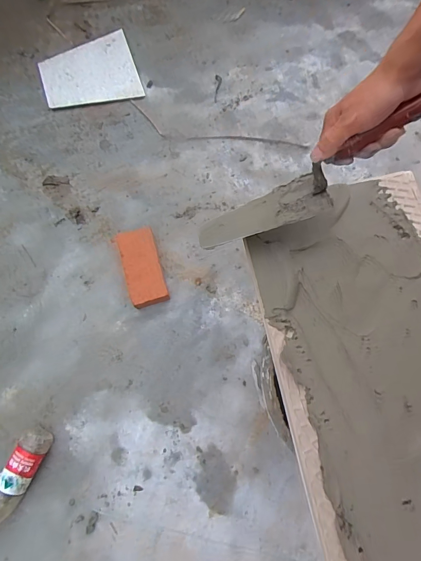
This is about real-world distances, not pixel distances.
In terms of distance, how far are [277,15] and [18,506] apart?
1.46 meters

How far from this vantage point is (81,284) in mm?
896

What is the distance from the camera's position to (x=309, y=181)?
0.51 metres

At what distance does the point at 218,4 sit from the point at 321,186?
0.95 metres

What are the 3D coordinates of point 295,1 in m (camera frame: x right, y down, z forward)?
(0.259, -0.849, 1.080)

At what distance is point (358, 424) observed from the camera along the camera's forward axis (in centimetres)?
45.2

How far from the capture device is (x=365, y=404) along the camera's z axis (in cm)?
46.0

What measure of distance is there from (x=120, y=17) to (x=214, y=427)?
1.19 m

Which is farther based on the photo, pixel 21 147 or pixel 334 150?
pixel 21 147

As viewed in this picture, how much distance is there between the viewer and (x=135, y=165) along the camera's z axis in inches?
38.57

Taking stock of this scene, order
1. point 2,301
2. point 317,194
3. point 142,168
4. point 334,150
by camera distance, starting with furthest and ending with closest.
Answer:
point 142,168 > point 2,301 > point 317,194 > point 334,150

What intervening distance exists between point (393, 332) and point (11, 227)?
910mm

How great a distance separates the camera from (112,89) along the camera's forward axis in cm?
101.8

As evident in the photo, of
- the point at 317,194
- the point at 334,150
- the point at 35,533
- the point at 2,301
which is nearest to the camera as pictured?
the point at 334,150

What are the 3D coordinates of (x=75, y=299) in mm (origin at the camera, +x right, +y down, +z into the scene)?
(-336, 47, 887)

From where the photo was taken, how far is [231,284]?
88.8 centimetres

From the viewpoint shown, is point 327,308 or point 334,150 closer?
point 334,150

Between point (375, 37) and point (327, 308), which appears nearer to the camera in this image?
point (327, 308)

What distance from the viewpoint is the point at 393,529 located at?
0.42 metres

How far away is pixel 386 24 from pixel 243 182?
0.67 meters

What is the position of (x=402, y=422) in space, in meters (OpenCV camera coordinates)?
(0.245, 0.181, 0.454)

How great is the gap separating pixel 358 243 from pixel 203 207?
1.645 feet

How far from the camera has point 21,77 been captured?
1024mm
